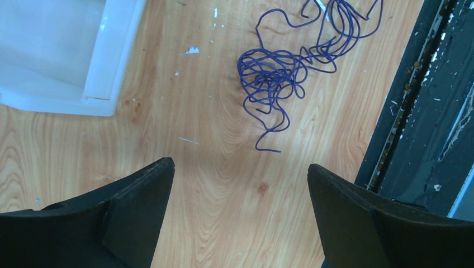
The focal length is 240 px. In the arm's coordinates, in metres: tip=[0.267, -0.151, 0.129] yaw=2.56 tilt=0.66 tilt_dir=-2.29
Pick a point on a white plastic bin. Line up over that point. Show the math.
White plastic bin: at (66, 38)
Where the gripper would land: (230, 129)
Offset right in the picture ≈ -0.152 m
Offset up in the picture ≈ 0.088 m
Picture right, in the arm's axes = (cos(yaw), sin(yaw)) = (cos(2.56), sin(2.56)) = (-0.836, 0.549)
Picture up, in the arm's axes = (-sin(yaw), cos(yaw)) = (-0.549, -0.836)
Move = offset right × picture right + offset up × picture up = -0.152 × (-0.836, 0.549) + 0.088 × (-0.549, -0.836) = (0.079, -0.157) m
Goal = tip + move = (0.267, -0.151) + (0.079, -0.157) = (0.346, -0.308) m
Distance to move = √(0.079² + (-0.157)²) = 0.176 m
Lined up before moving (within 0.02 m)? 0.176 ≥ 0.02, so no
